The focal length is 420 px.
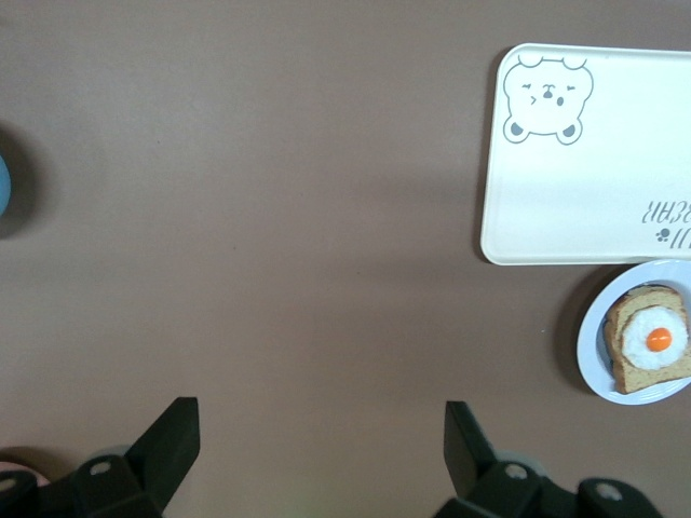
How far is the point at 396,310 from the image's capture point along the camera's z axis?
0.558m

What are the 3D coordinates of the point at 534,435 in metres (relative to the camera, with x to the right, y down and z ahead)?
(0.285, 0.263, 0.636)

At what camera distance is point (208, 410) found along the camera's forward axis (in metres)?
0.565

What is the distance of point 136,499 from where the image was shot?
8.7 cm

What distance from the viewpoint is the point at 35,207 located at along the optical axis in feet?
1.562

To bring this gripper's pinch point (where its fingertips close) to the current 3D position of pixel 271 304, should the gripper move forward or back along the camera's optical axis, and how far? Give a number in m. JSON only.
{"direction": "forward", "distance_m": 0.372}

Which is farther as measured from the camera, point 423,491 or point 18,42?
point 423,491

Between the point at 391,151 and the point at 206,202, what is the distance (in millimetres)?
229

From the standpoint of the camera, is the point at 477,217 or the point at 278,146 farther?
the point at 477,217

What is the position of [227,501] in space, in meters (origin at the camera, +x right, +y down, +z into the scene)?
(-0.177, 0.346, 0.604)

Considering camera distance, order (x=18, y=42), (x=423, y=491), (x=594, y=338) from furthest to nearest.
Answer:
(x=423, y=491)
(x=594, y=338)
(x=18, y=42)

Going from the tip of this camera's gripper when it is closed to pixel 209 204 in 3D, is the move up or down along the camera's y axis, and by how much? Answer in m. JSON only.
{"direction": "up", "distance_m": 0.133}

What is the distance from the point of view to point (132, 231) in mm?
495

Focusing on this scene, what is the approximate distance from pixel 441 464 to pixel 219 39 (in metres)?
0.642

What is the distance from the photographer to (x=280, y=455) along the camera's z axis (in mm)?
595

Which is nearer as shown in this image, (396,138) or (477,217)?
(396,138)

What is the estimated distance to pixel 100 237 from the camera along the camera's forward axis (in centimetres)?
49.3

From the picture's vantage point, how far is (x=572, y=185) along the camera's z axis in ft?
1.767

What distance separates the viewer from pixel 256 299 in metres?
0.533

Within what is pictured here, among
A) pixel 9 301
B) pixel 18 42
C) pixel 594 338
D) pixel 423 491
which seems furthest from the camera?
pixel 423 491

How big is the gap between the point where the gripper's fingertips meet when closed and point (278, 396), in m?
0.433

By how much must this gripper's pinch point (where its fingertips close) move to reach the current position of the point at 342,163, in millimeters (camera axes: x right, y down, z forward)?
(3, -182, 338)

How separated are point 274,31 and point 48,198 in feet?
1.048

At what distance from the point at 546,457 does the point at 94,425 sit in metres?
0.662

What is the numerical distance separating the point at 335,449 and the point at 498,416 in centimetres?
24.6

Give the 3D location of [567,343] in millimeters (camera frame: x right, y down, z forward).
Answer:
(316, 116, 601)

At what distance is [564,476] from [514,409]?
16.4 centimetres
